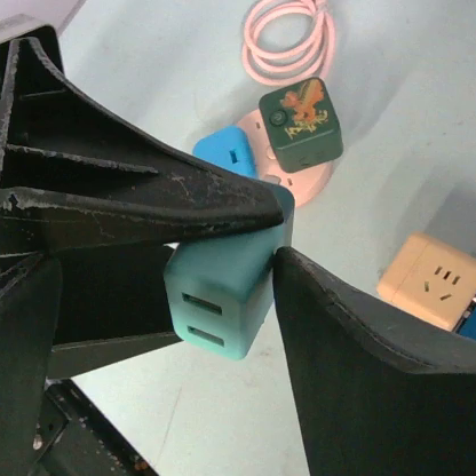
Operator: If this photo were flipped horizontally, which side would the plug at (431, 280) be on, right or left?
Robot: left
Operator: Does the plug lie within pixel columns 0 to width / 2?
Robot: no
